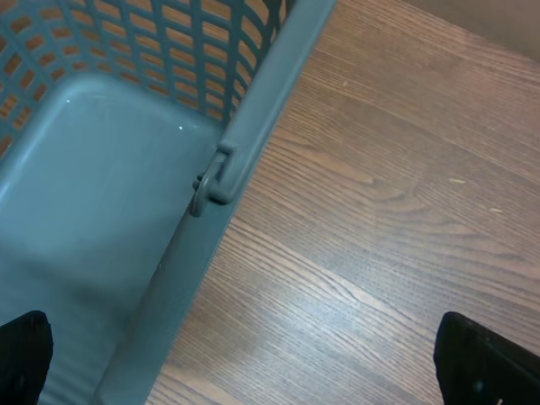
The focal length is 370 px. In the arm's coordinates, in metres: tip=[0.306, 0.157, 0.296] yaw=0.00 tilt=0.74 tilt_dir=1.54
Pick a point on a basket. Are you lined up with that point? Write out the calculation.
Basket: pixel (78, 113)
Spot straight below the gripper: (230, 315)
Error right in the picture ~ -0.179 m
Error up in the picture ~ 0.221 m
Picture right, in the arm's axes = (cos(yaw), sin(yaw)) = (cos(0.00), sin(0.00)) = (1.000, 0.000)
Picture up, in the arm's axes = (-sin(yaw), cos(yaw)) = (0.000, 1.000)
Move = error right * picture right + error up * picture up = -0.179 * (1.000, 0.000) + 0.221 * (0.000, 1.000) = (-0.179, 0.221) m
Goal = tip + move = (0.306, 0.157) + (-0.179, 0.221) = (0.127, 0.378) m
Length of the move = sqrt((-0.179)**2 + 0.221**2) = 0.284 m
Lined up (within 0.02 m)? 0.284 >= 0.02, so no
